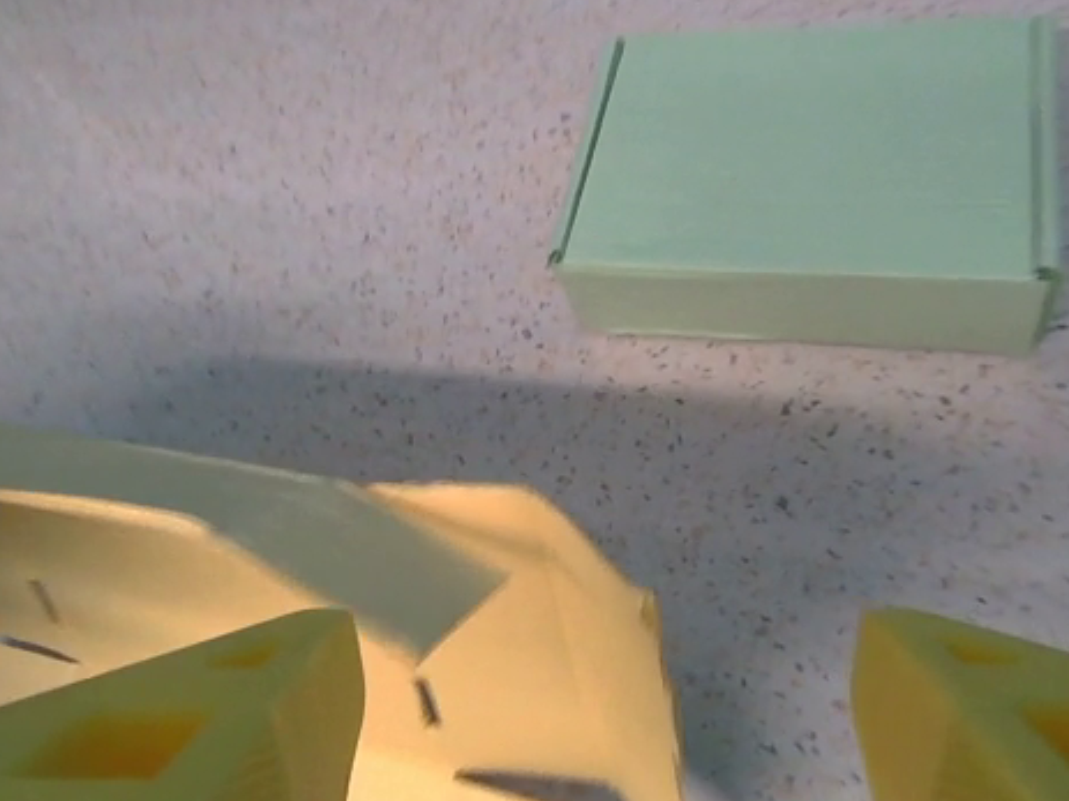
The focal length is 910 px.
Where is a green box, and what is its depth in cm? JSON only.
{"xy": [848, 183], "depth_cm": 27.6}
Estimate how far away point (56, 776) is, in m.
0.063
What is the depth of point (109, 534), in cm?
25.3
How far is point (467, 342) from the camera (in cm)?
33.6
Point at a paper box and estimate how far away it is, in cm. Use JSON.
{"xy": [105, 552], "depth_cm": 25.9}
